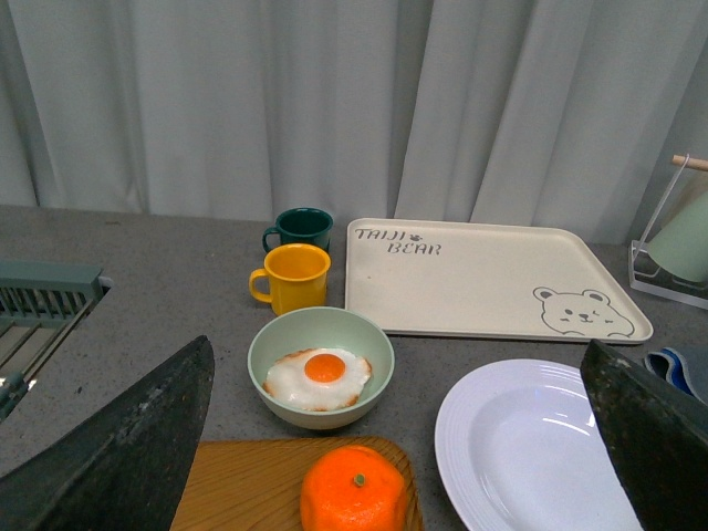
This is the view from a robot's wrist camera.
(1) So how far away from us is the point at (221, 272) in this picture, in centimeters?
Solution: 60.8
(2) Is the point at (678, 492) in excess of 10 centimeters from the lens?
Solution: No
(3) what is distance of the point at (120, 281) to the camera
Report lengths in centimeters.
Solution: 58.3
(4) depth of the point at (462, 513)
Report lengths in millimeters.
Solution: 317
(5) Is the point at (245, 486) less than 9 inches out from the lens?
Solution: No
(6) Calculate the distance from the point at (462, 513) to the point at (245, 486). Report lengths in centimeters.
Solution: 16.5
